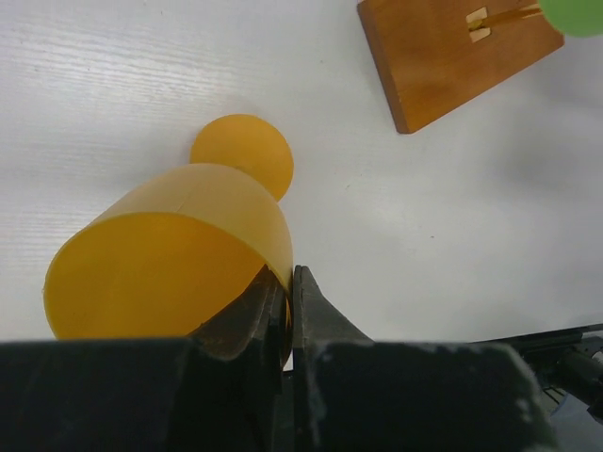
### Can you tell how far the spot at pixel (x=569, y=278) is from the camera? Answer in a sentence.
Measured from the camera, the spot at pixel (x=569, y=278) is 53 cm away.

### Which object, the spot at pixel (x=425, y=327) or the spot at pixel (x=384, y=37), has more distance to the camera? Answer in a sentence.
Of the spot at pixel (x=425, y=327) and the spot at pixel (x=384, y=37), the more remote from the camera is the spot at pixel (x=425, y=327).

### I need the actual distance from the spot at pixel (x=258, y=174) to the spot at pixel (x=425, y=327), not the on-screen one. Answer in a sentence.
A string stretched from the spot at pixel (x=258, y=174) to the spot at pixel (x=425, y=327) would measure 30 cm.

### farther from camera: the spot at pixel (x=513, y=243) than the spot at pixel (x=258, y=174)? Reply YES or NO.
YES

